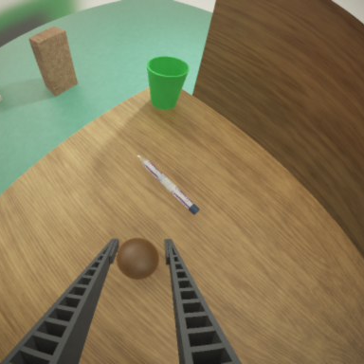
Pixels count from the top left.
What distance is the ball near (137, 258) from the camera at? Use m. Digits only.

0.217

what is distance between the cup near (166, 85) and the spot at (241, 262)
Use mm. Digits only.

333

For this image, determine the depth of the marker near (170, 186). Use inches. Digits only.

12.3

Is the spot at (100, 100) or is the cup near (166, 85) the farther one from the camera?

spot at (100, 100)

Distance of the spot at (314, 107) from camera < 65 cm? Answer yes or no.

yes

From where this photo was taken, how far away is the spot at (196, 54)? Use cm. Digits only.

218.1

